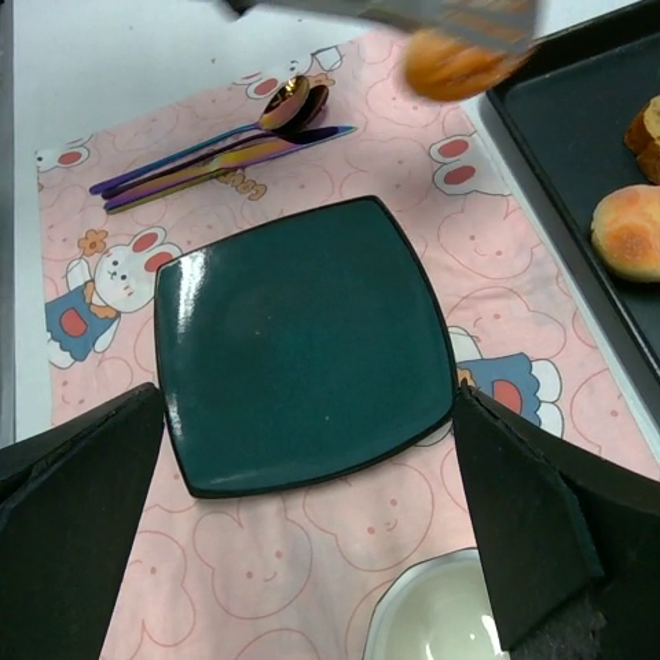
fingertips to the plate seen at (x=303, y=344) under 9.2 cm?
no
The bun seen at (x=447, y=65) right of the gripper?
yes
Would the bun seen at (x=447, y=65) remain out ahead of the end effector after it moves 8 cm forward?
yes
